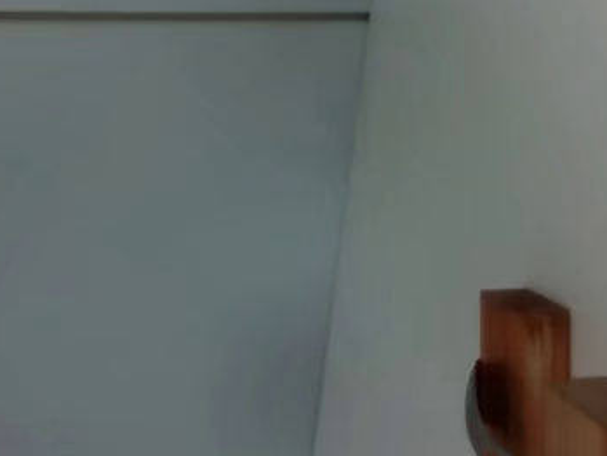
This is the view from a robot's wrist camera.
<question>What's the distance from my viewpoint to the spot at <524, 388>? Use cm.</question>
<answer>about 29.5 centimeters</answer>
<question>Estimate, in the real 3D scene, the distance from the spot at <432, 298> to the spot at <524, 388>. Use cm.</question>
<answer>about 12.8 centimeters</answer>
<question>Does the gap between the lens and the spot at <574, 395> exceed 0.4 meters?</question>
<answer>no</answer>
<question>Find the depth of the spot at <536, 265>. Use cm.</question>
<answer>about 32.0 centimeters</answer>
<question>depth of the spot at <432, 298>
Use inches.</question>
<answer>about 16.6 inches</answer>
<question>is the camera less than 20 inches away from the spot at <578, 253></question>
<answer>yes</answer>
